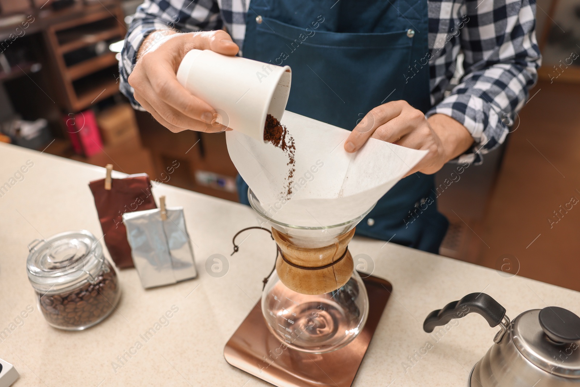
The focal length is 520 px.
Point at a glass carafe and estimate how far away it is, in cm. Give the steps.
Position in the image: (314, 286)
Opposite edges: (250, 189), (326, 351)
Span in the image = √((326 − 250)² + (351 − 189)²) = 179 px
Real span ≈ 21.8 cm
Depth = focal length × real span ÷ span in the image = 520 × 21.8 ÷ 179 = 63.3 cm
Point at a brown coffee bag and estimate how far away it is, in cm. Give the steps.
Position in the image: (115, 209)
Opposite edges: (116, 266), (129, 175)
Span in the image = √((129 − 116)² + (266 − 175)²) = 92 px
Real span ≈ 13.1 cm
Depth = focal length × real span ÷ span in the image = 520 × 13.1 ÷ 92 = 74.0 cm
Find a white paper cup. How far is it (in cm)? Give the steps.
Position in the image: (237, 88)
Opposite edges: (179, 65), (285, 108)
Span in the image = √((285 − 179)² + (108 − 65)²) = 114 px
Real span ≈ 11.9 cm
Depth = focal length × real span ÷ span in the image = 520 × 11.9 ÷ 114 = 54.3 cm
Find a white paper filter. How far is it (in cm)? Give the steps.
Position in the image: (319, 172)
Opposite edges: (237, 170), (403, 175)
Span in the image = √((403 − 237)² + (175 − 170)²) = 166 px
Real span ≈ 19.9 cm
Depth = focal length × real span ÷ span in the image = 520 × 19.9 ÷ 166 = 62.3 cm
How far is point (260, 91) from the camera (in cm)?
51.9
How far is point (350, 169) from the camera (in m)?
0.632
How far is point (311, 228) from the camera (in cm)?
54.7
